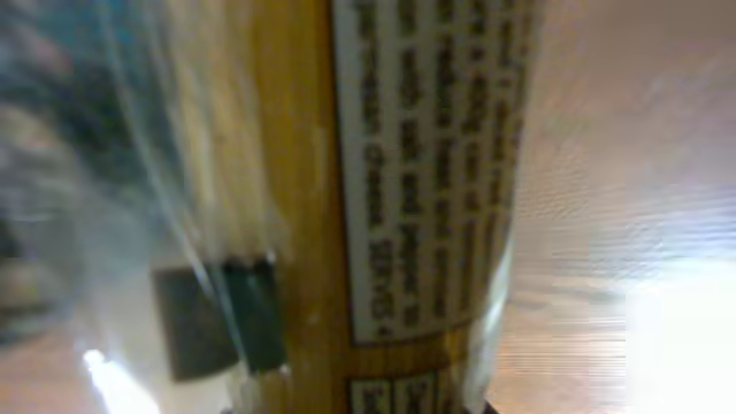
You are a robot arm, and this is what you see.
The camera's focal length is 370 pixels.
The 3D distance between the surface at 608,104 and the surface at 493,331 comes to 13.2 centimeters.
From where the picture was taken, the surface at 628,24 is about 15.3 centimeters away.
Between the surface at 526,227 and the surface at 638,124, the more distant from the lens is the surface at 526,227.
The camera's distance to the surface at 681,389 comes out to 18.3 centimeters.
The surface at 493,331 is at a depth of 21.3 centimeters.
The surface at 608,104 appears at a camera distance of 16.3 centimeters.
Seen from the camera, the surface at 707,307 lies at a depth of 16.8 centimeters.
